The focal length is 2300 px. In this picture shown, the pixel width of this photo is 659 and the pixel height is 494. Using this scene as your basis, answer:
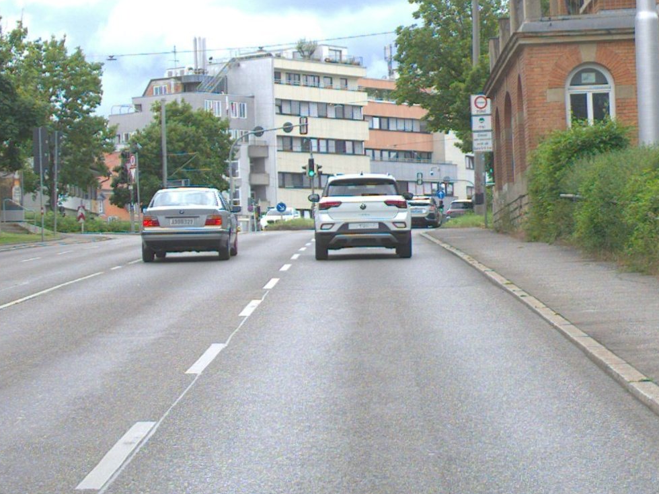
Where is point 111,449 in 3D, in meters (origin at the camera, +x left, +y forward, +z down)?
(1.18, 12.60, 1.10)

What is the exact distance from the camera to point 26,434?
13667 millimetres

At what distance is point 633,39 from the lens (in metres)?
50.2

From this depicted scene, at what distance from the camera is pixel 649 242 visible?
1299 inches

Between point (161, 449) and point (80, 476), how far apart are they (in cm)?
107

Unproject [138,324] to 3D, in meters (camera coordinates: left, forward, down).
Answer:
(1.92, 23.34, 0.78)

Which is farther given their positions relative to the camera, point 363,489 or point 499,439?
point 499,439

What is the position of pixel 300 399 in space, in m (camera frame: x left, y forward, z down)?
(0.19, 15.46, 1.02)

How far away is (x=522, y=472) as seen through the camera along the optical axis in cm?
1164

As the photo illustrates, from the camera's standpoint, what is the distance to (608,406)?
14720mm

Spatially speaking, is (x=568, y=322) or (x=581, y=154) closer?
(x=568, y=322)

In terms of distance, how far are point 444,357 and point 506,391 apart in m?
2.78

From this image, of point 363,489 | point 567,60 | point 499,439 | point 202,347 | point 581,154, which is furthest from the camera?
point 567,60

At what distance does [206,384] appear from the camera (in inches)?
654

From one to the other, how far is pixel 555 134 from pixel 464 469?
3874cm

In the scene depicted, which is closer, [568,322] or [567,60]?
[568,322]

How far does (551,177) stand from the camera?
4890 centimetres

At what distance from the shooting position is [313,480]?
11322mm

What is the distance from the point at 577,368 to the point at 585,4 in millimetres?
41616

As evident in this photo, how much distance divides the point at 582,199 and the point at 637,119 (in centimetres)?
197

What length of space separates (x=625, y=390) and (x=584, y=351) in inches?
117

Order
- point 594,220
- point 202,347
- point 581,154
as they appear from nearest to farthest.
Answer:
point 202,347, point 594,220, point 581,154

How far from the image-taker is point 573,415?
14.3 m
